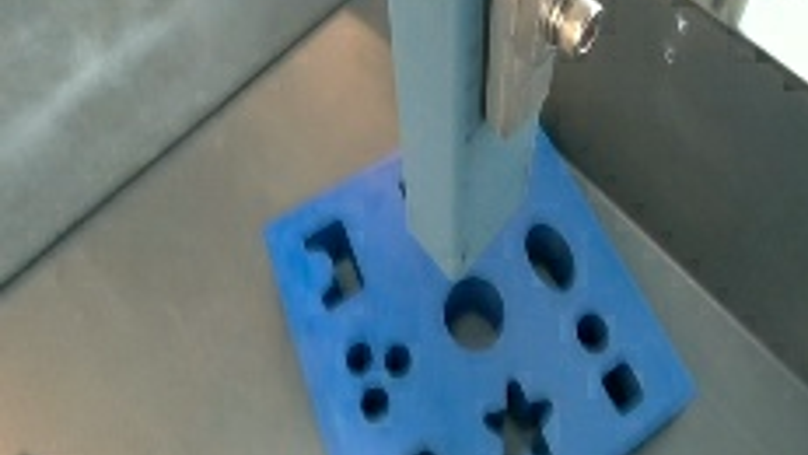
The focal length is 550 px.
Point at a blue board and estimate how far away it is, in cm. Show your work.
Position in the image: (484, 404)
Edges: (323, 433), (617, 263)
Apparent size = √((617 - 323)² + (433 - 263)²) = 340 px
Actual size ≈ 22.3 cm
Depth = focal length × actual size / apparent size = 550 × 22.3 / 340 = 36.1 cm
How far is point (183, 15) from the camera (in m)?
0.503
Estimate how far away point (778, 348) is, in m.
0.413
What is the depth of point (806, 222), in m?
0.365
